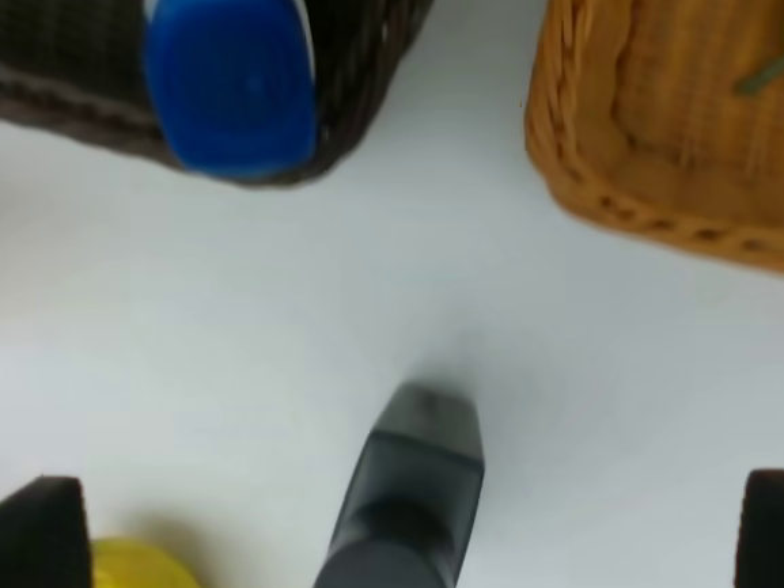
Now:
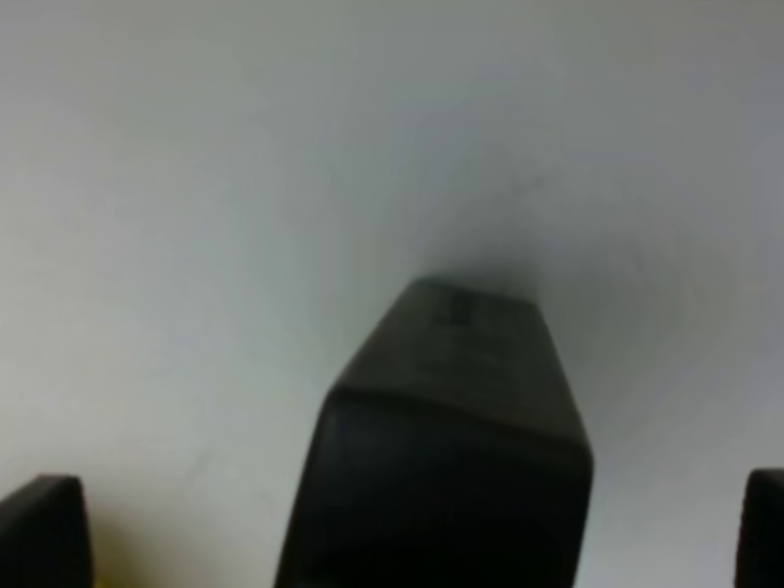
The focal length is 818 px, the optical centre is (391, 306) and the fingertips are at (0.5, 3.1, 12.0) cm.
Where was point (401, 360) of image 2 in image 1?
[399, 422]
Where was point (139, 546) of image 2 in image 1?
[205, 543]
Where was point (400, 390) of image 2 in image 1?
[400, 432]
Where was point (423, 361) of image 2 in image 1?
[412, 423]
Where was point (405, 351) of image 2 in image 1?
[401, 418]
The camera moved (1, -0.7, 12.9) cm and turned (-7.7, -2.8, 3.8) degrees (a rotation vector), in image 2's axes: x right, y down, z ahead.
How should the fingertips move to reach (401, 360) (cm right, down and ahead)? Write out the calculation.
Same point in image 1: (399, 422)
Lens distortion: small
With the camera's turn undone = (399, 422) rotated by (7.7, 2.8, -3.8) degrees = (443, 309)
Disparity in y = 309 - 360 = -51 px
Pixels from centre = 309 - 306 = 3 px
Depth = (focal length × move down - pixels from centre × move ahead) / disparity = (818 × (-0.7) - 3 × 12.9) / (-51) = (-572.6 - 38.7) / (-51) = -611.3 / (-51) = 12.0 cm
Right of the camera = (x - centre x) × depth / focal length = (401 - 391) × 12.0 / 818 = 0.1 cm
Down from the camera = (y - centre y) × depth / focal length = (360 - 306) × 12.0 / 818 = 0.8 cm
Offset = (right, down, depth) - fingertips = (0.1, 0.8, 12.0) - (0.5, 3.1, 12.0) = (-0.4, -2.3, 0.0) cm
Between the fingers? no
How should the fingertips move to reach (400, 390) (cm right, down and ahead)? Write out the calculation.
Same point in image 1: (400, 432)
Lens distortion: small
With the camera's turn undone = (400, 432) rotated by (7.7, 2.8, -3.8) degrees = (444, 319)
Disparity in y = 319 - 390 = -71 px
Pixels from centre = 319 - 306 = 13 px
Depth = (focal length × move down - pixels from centre × move ahead) / disparity = (818 × (-0.7) - 13 × 12.9) / (-71) = (-572.6 - 167.7) / (-71) = -740.3 / (-71) = 10.4 cm
Right of the camera = (x - centre x) × depth / focal length = (400 - 391) × 10.4 / 818 = 0.1 cm
Down from the camera = (y - centre y) × depth / focal length = (390 - 306) × 10.4 / 818 = 1.1 cm
Offset = (right, down, depth) - fingertips = (0.1, 1.1, 10.4) - (0.5, 3.1, 12.0) = (-0.4, -2.0, -1.6) cm
Between the fingers? no
